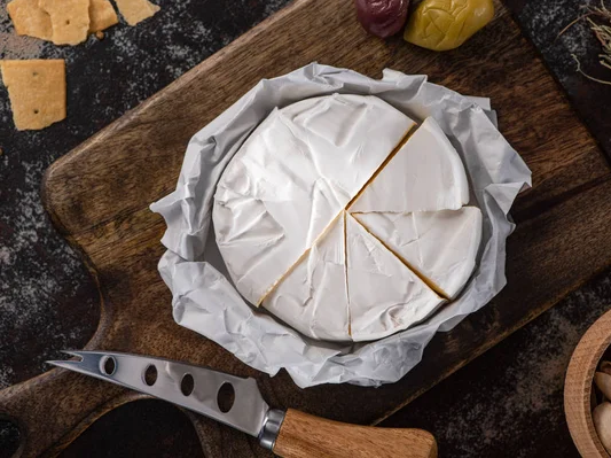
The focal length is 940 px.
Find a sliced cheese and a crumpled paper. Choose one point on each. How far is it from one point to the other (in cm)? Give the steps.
Sliced cheese: pixel (298, 183), depth ≈ 37.1 cm
Crumpled paper: pixel (267, 332), depth ≈ 38.3 cm
Gap across the image ≈ 6.1 cm
Depth gap = 38.3 - 37.1 = 1.2 cm
Distance = sqrt(gap across the image^2 + depth gap^2) = sqrt(6.1^2 + 1.2^2) = 6.2 cm
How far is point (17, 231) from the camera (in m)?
0.449
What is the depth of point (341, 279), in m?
0.373
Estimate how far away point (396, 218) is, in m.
0.372
